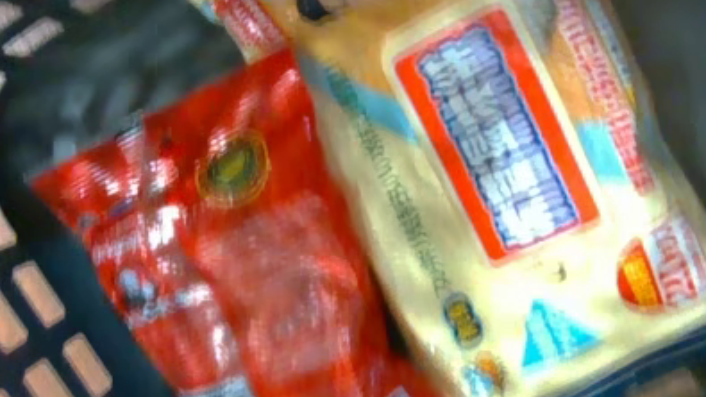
- Tell me the distance between point (379, 235) and point (58, 65). Report lengths in cm.
= 14
- How far does the camera sit from point (379, 235)? Report lengths in cm.
= 22
- Is point (630, 136) more distant from the camera than 40cm? Return a boolean.
= False
- Is point (58, 65) more than 30cm from where the picture was taken? Return a boolean.
= False
- Compare the depth of point (118, 324) and point (449, 70). Which is farther?
= point (118, 324)
- How far apart are point (149, 11) and point (2, 356) in real space, point to point? Report lengths in cm.
= 14
- distance point (118, 324) and point (630, 136)
Report lengths in cm.
= 22
